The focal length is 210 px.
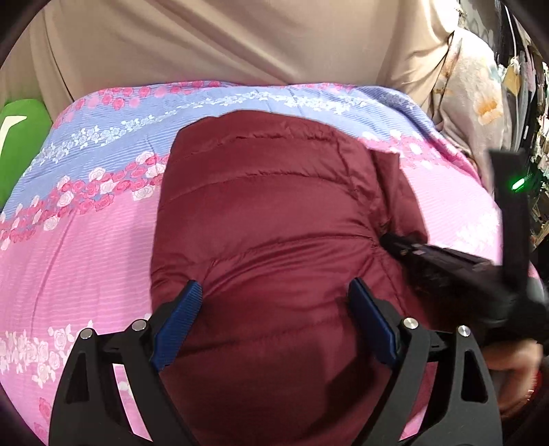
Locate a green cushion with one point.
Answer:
[20,144]

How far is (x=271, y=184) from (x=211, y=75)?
0.48 metres

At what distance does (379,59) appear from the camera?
48.1 centimetres

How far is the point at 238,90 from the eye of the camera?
455 mm

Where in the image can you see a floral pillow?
(480,102)

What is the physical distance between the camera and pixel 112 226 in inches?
8.43

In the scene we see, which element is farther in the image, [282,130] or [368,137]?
[368,137]

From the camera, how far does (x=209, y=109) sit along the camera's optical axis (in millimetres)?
392

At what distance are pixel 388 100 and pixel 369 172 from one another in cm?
52.5

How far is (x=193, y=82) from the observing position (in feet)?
1.45

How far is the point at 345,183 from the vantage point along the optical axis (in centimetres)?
18.0

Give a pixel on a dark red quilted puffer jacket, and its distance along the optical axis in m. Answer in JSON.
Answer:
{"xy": [274, 205], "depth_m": 0.147}

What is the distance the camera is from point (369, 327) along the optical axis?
8.5 cm

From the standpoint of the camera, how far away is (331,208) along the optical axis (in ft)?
0.51

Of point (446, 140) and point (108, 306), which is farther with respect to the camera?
point (446, 140)

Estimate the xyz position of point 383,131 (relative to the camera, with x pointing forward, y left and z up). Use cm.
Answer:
(45.6, -28.5, 24.0)

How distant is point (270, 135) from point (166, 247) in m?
0.14

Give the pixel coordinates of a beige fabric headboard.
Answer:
(223, 41)

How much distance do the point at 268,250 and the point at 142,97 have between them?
1.783ft

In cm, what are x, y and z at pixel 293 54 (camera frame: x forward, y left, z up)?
(44.0, -5.5, 46.3)

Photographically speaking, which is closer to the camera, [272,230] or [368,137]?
[272,230]
